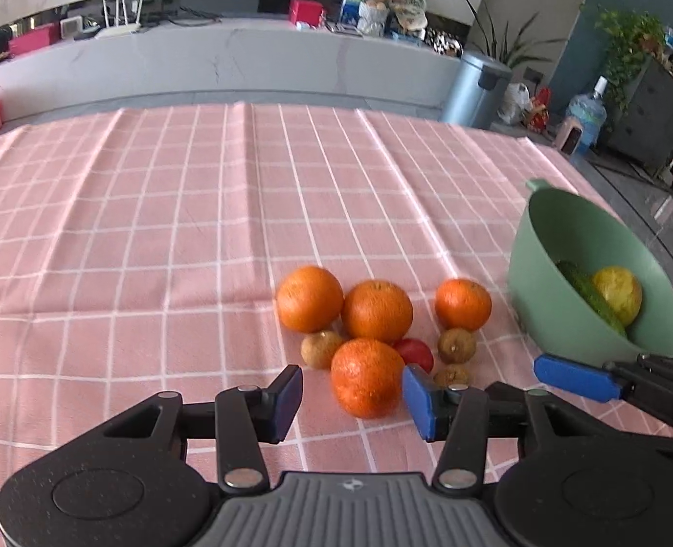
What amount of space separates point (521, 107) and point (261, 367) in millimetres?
2227

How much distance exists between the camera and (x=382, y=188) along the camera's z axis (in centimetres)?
37.4

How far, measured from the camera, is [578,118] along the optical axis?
181.6cm

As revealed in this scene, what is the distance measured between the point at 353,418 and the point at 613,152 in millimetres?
3095

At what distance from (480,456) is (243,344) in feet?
0.605

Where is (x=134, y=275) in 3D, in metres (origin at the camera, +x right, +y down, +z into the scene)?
(-0.151, 0.000, 0.242)

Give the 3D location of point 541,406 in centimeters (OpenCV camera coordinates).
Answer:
(5.5, 3.5, 8.1)

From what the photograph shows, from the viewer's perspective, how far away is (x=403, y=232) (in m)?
0.332

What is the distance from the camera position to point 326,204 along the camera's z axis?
0.338 metres

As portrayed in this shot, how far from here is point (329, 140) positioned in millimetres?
425

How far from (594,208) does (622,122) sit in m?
2.638

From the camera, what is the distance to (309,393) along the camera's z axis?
21.2cm

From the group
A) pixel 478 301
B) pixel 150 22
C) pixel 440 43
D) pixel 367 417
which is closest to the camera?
pixel 367 417

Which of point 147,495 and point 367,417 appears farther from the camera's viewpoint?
point 367,417

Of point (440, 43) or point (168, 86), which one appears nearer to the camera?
point (168, 86)

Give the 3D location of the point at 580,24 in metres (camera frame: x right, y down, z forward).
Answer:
(1.575, -1.677, 1.562)

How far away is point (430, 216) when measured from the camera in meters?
0.355

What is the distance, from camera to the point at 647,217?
5.330ft

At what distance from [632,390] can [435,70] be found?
1817 millimetres

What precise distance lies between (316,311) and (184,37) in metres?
1.538

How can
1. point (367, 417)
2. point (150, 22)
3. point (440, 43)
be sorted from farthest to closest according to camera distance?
1. point (440, 43)
2. point (150, 22)
3. point (367, 417)

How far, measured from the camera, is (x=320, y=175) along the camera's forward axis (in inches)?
14.50
